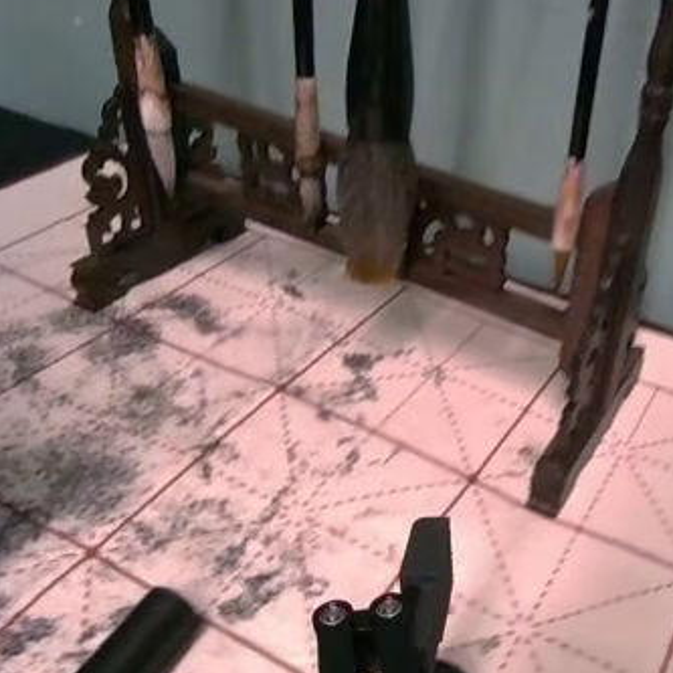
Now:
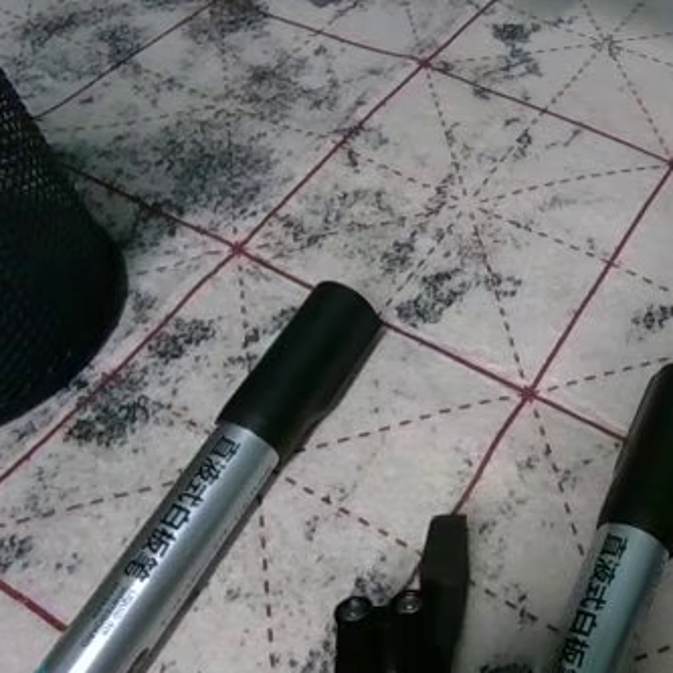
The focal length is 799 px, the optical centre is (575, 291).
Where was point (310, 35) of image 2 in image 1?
[191, 359]
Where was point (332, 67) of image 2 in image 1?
[204, 388]
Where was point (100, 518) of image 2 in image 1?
out of view
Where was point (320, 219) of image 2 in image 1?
[169, 525]
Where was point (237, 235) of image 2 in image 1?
[93, 539]
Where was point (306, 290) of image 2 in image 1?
[143, 591]
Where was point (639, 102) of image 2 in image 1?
[453, 424]
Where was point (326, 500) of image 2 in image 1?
out of view
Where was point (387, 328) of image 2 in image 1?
[207, 625]
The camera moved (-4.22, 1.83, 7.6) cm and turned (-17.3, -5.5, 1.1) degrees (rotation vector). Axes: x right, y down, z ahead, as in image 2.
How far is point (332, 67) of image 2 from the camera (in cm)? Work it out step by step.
Match in image 1: (204, 388)
Lens distortion: small
Without the rotation = (204, 388) rotated by (17.3, 5.5, -1.1) degrees = (291, 152)
Shift in y = 152 - 67 = 85 px
Pixels from centre = 152 - 291 = -139 px
Depth = (focal length × move down - pixels from centre × move ahead) / shift = (799 × 1.83 - (-139) × 7.6) / 85 = (1462.17 - (-1056.4)) / 85 = 2518.57 / 85 = 29.6 cm
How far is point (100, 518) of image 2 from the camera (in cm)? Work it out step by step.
Match in image 1: out of view, so can't triangulate
Depth ≈ 18.5 cm
